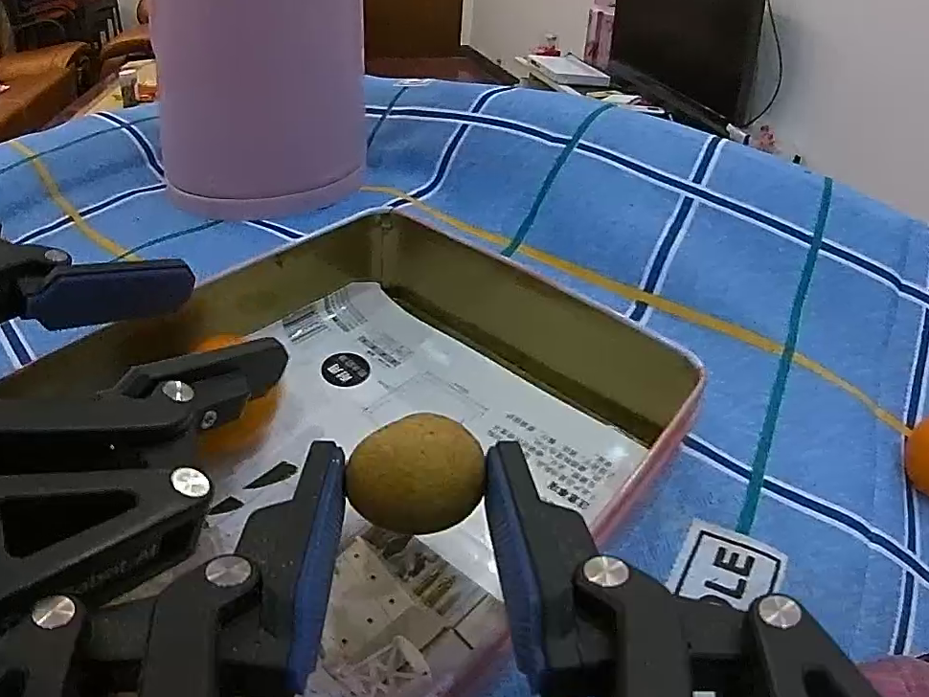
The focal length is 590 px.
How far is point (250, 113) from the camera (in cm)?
30.8
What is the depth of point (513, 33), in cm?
329.8
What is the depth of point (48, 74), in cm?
249.7
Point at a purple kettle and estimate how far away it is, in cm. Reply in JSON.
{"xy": [254, 70], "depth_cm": 29.5}
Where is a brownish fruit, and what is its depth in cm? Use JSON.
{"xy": [414, 483], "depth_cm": 11.0}
